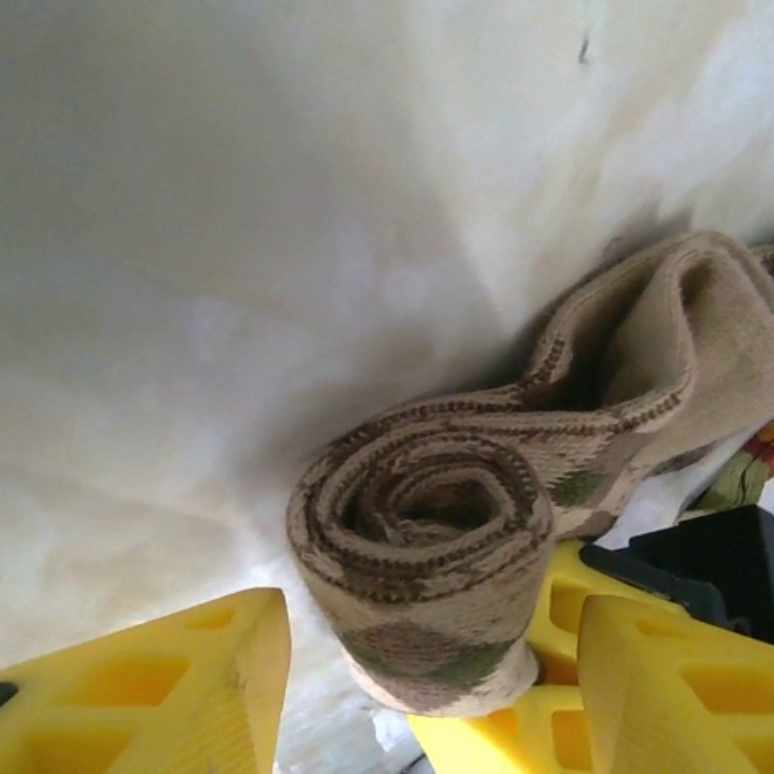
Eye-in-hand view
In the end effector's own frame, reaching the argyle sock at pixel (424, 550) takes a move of 0.1 centimetres to the left, 1.9 centimetres up and 0.7 centimetres back.
